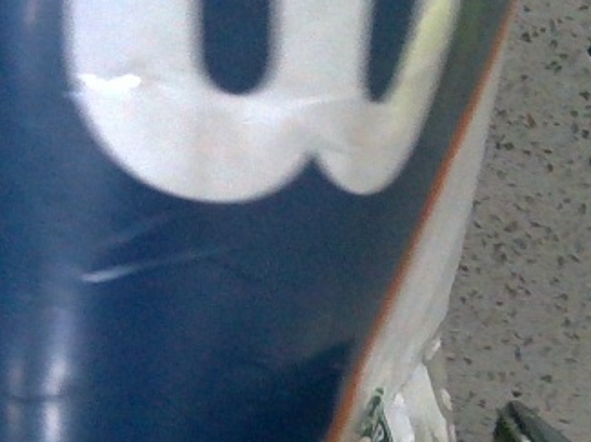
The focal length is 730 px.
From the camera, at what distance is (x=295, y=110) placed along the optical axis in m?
0.07

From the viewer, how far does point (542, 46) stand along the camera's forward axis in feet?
0.53

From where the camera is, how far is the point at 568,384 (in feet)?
0.55

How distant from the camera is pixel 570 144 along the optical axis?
165 mm

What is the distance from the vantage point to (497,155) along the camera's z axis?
157 mm

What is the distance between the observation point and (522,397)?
163mm

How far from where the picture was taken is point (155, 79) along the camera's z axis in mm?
56

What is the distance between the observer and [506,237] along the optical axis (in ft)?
0.52
